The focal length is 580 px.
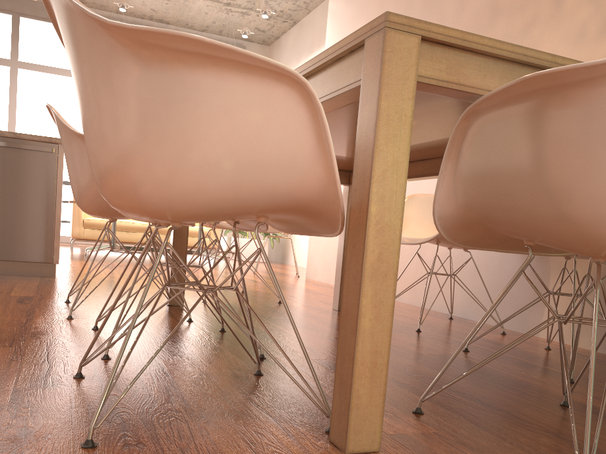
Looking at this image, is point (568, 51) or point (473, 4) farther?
point (473, 4)

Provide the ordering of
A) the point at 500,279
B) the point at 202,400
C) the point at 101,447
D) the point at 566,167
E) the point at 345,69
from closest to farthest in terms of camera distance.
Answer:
1. the point at 101,447
2. the point at 566,167
3. the point at 345,69
4. the point at 202,400
5. the point at 500,279

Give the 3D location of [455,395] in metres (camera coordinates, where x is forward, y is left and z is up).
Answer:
(1.58, -0.42, -0.47)

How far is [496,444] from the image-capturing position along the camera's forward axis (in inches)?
47.0

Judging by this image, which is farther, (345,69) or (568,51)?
(568,51)

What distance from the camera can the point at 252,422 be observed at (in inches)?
47.5

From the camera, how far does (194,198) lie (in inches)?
43.9

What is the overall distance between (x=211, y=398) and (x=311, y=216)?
0.51 m

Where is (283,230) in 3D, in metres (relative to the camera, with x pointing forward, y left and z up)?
(1.56, 0.05, -0.01)

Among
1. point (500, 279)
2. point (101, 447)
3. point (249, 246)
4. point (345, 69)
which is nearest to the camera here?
point (101, 447)

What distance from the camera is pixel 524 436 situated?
1264mm

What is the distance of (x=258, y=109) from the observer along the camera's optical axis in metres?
1.08

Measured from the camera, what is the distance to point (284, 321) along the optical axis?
106 inches

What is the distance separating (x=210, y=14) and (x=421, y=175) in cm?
676

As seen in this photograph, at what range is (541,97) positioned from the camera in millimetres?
1083

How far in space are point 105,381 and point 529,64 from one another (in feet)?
3.96

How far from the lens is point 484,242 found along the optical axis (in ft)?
4.66

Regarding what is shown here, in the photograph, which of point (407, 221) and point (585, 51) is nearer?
point (585, 51)

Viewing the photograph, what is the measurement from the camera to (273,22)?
865 centimetres

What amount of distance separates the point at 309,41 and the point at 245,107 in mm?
7381

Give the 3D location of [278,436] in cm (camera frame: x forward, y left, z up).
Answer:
(113, 5, -42)

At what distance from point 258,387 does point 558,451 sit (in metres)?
0.73

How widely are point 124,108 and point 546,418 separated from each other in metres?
1.21
